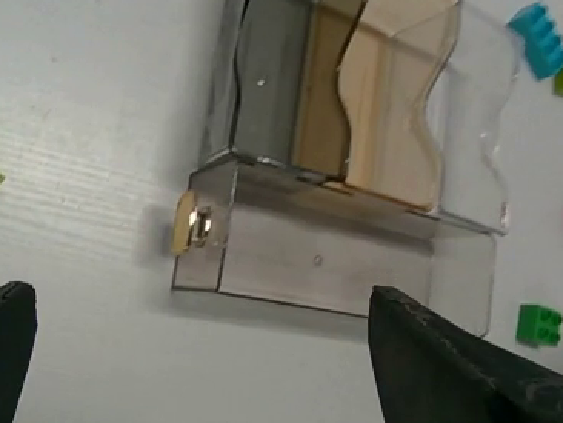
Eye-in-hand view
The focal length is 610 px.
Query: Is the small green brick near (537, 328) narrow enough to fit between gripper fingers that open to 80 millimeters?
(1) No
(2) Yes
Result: 2
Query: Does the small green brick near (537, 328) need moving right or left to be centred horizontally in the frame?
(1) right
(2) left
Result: 2
